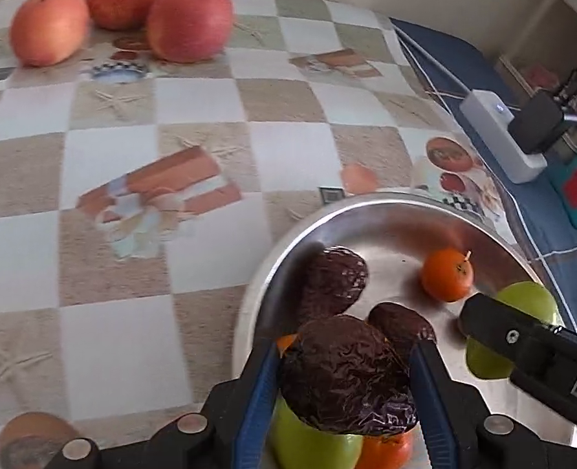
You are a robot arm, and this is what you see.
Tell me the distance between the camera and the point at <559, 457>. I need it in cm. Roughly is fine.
6 cm.
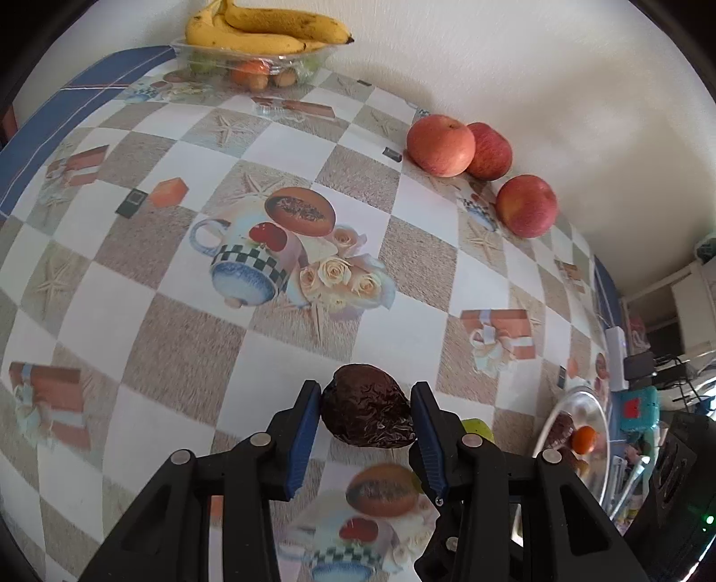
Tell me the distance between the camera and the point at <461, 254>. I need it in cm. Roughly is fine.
23 cm.
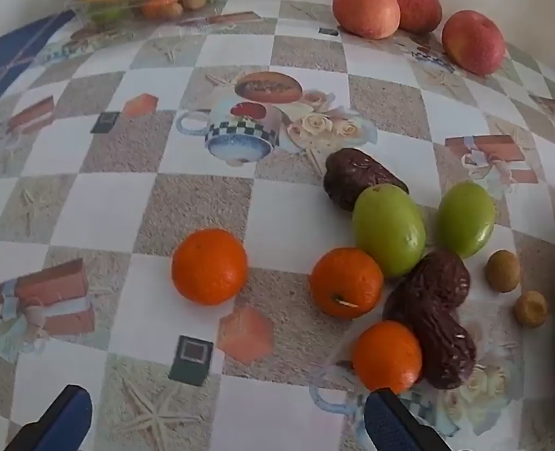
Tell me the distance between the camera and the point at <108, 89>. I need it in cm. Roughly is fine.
25 cm.
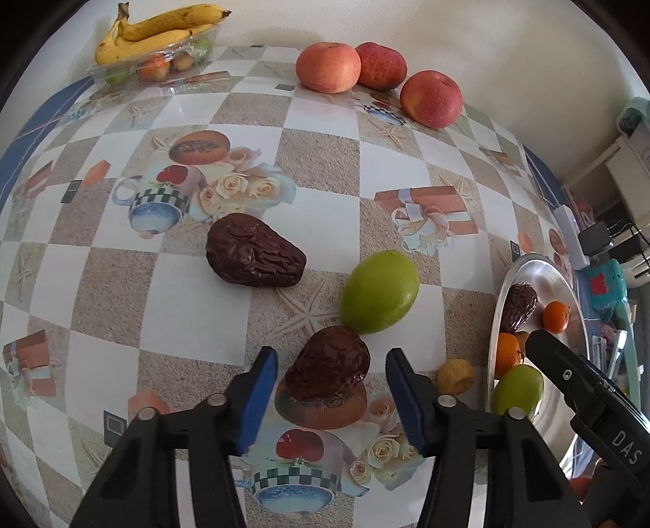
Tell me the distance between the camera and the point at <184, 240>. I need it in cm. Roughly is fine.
14 cm.
